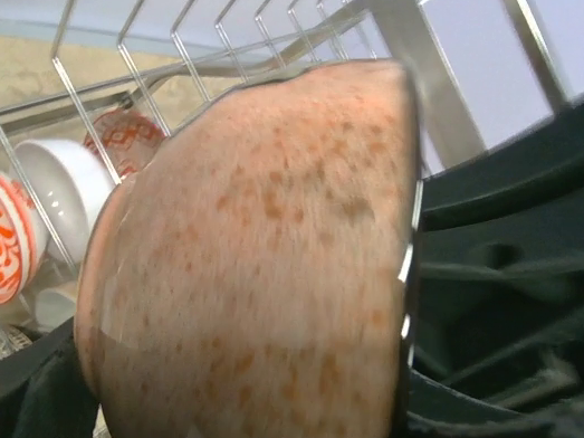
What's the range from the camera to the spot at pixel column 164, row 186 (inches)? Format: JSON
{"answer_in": 3.6}
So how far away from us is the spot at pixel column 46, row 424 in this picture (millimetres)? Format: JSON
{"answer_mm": 88}
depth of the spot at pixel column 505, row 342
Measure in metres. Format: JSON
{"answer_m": 0.132}
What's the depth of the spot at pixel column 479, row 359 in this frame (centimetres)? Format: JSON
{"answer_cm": 14.4}
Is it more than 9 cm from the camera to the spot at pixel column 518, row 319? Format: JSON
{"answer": true}
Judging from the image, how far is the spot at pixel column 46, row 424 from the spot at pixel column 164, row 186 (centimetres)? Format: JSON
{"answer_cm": 5.2}
